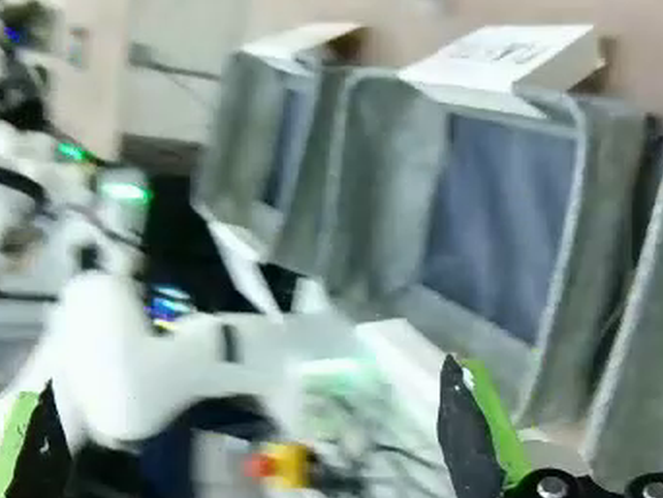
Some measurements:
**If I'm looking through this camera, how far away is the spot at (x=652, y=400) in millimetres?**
396 millimetres

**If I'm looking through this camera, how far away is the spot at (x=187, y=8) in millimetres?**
2852 millimetres

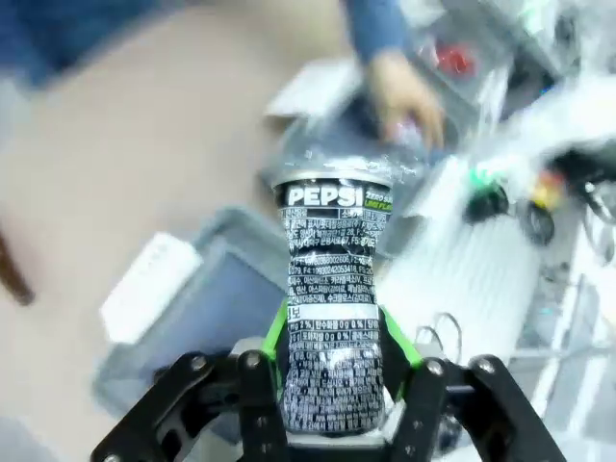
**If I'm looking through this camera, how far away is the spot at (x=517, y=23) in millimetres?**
1243 millimetres

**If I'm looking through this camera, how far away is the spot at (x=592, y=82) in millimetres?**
503 millimetres

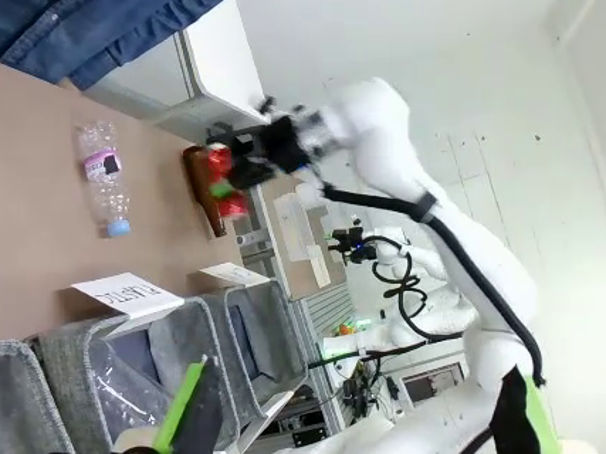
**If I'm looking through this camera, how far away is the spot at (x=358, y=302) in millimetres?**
3080 millimetres

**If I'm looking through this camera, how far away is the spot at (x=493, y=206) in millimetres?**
3177 millimetres

